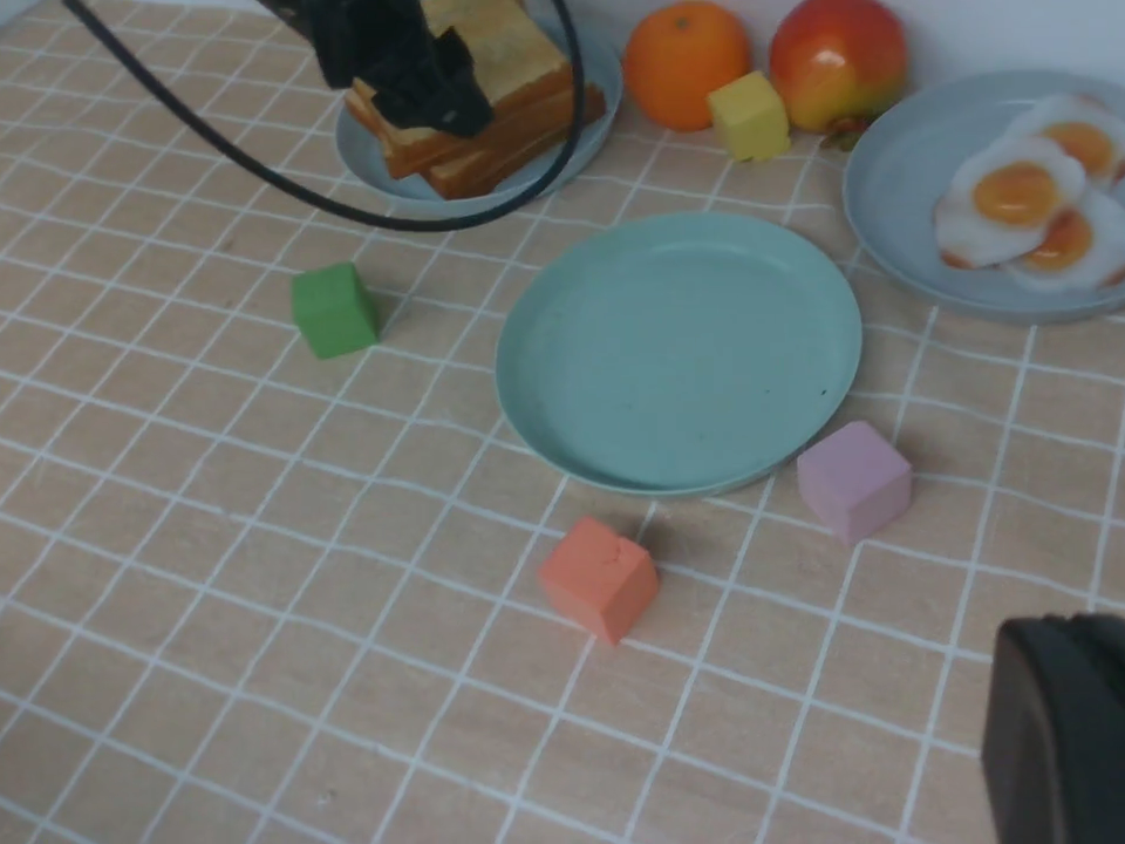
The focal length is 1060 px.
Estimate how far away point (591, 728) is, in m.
0.444
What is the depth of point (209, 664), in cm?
49.4
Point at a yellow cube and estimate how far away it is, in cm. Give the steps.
Pixel: (747, 107)
Endpoints: (734, 82), (768, 157)
Size in the image = √((768 − 734)² + (157 − 82)²) = 82 px
Actual size ≈ 4.7 cm
Distance from the camera = focal length × actual size ÷ size in the image = 1060 × 4.7 ÷ 82 = 60.8 cm
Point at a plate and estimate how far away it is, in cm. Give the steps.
Pixel: (680, 338)
Endpoints: (497, 355), (859, 355)
Size in the image = 859 − 497 = 362 px
Actual size ≈ 18.6 cm
Distance from the camera = focal length × actual size ÷ size in the image = 1060 × 18.6 ÷ 362 = 54.5 cm
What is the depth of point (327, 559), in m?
0.518
